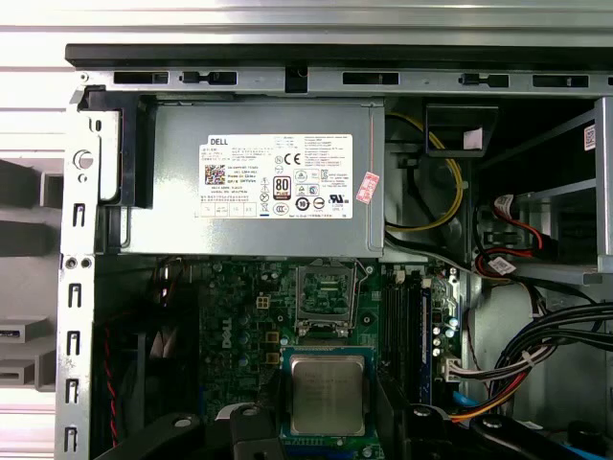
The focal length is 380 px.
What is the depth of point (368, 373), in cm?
15.2
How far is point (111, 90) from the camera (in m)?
0.184
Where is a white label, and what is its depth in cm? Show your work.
Position in the image: (260, 176)
Opposite edges: (199, 176), (352, 176)
Apparent span = 352 − 199 = 153 px
Real span ≈ 7.7 cm
Distance = focal length × real span ÷ apparent span = 380 × 7.7 ÷ 153 = 19.1 cm
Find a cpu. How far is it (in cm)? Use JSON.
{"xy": [328, 391], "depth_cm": 15.1}
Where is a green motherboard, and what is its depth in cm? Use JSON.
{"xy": [240, 327], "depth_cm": 33.0}
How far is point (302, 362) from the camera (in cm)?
15.1
